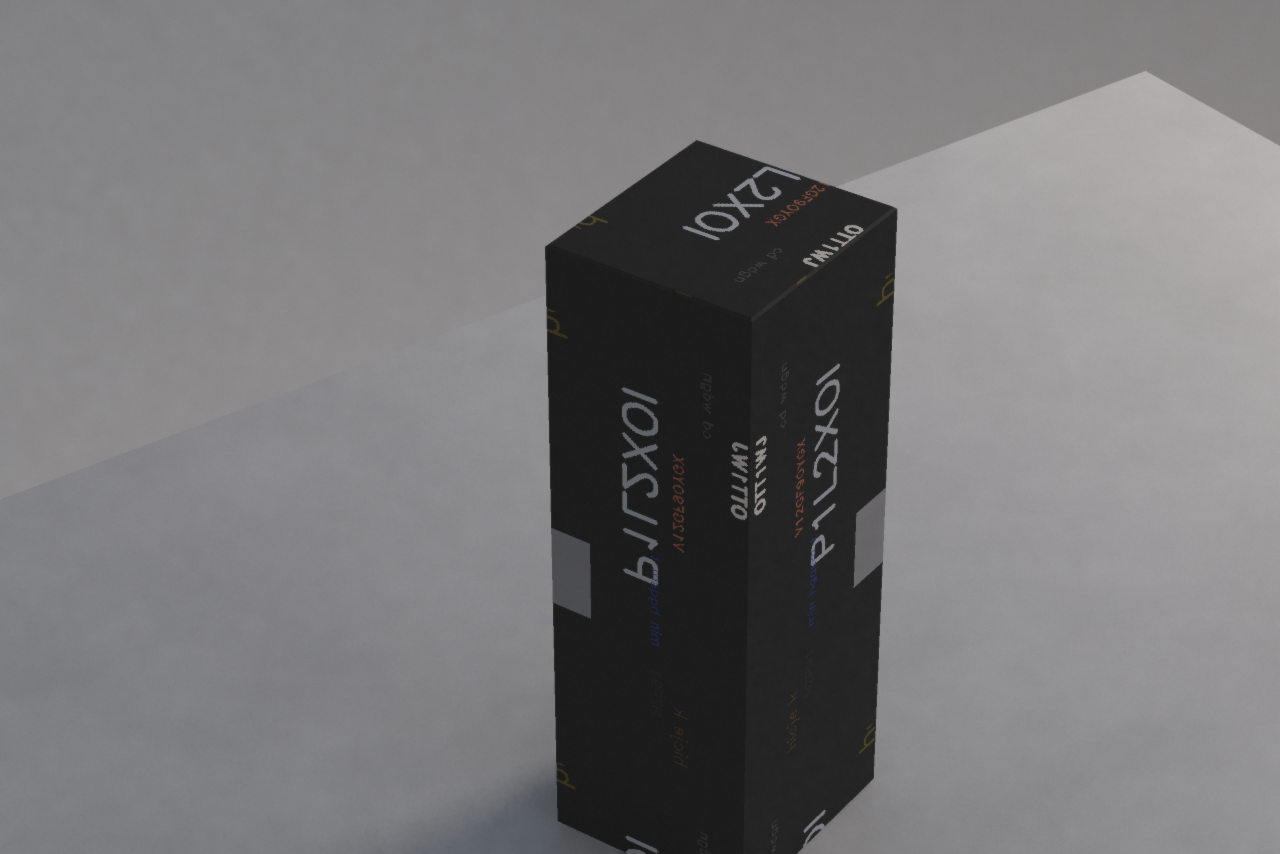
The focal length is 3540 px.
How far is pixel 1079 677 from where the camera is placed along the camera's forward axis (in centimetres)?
114.6

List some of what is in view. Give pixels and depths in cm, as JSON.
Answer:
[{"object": "box", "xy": [718, 504], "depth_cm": 97.9}]

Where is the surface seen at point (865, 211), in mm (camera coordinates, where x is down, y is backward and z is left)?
(-60, -986, -63)

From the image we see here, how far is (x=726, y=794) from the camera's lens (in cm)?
103.3

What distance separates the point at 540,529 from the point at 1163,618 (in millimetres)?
214

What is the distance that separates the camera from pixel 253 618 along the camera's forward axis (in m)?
1.174

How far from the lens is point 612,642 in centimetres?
103.2

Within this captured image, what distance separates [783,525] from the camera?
993 mm

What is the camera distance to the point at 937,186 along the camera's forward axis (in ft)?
4.631

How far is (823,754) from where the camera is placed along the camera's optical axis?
1.065 m

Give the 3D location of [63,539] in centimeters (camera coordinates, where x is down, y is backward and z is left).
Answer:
(3.9, -121.2, 19.8)

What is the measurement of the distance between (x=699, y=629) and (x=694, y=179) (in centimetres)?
12.8

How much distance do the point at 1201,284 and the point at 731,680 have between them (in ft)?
1.339

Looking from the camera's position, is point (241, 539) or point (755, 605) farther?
point (241, 539)

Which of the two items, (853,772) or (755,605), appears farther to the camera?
(853,772)

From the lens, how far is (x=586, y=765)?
1.065m

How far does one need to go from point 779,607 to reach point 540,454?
261 mm

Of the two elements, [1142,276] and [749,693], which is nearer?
[749,693]
